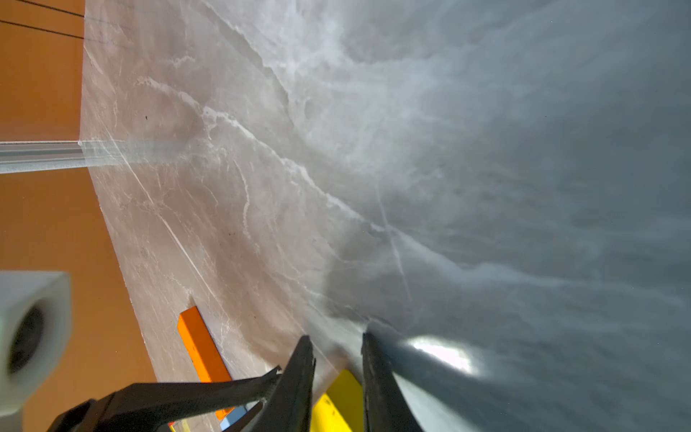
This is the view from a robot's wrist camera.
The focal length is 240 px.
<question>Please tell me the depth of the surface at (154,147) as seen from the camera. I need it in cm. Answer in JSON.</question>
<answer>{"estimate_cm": 21.1}</answer>
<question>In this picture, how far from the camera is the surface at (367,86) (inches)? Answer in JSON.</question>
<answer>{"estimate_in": 2.9}</answer>
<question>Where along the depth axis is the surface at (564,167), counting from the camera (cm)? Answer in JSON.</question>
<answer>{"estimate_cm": 5.1}</answer>
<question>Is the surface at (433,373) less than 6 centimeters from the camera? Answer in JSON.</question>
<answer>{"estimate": false}</answer>
